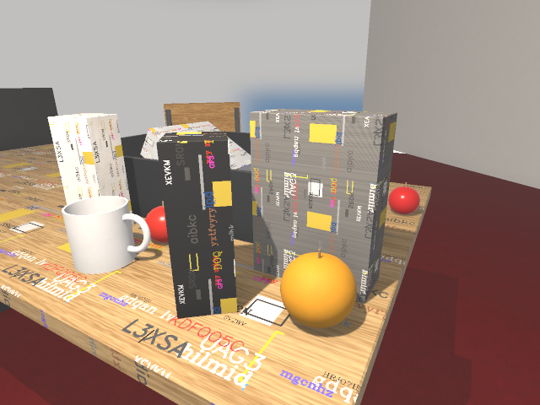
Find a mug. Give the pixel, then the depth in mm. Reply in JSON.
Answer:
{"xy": [102, 234], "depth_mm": 457}

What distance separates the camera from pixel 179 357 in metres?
0.325

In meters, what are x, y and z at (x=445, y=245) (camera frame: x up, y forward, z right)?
(-0.263, 2.066, 1.079)

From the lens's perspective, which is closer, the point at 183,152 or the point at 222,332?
the point at 183,152

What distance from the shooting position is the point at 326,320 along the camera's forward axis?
332 mm

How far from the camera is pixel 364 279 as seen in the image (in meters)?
0.392

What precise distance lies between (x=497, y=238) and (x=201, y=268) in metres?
2.359

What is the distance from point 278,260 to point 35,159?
1178 millimetres

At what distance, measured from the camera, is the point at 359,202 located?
368mm

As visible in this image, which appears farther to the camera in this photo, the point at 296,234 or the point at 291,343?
the point at 296,234

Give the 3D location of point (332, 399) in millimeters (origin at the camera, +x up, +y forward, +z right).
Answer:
(-164, 280, 52)

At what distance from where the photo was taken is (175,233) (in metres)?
0.345

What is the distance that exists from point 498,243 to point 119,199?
7.505 ft

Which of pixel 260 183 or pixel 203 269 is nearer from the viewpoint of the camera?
pixel 203 269

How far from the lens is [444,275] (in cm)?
173.9

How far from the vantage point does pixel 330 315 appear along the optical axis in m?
0.329

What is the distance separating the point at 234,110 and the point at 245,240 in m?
1.496

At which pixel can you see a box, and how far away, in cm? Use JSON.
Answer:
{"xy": [89, 156], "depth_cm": 52.2}

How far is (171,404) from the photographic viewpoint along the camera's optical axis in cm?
104.8
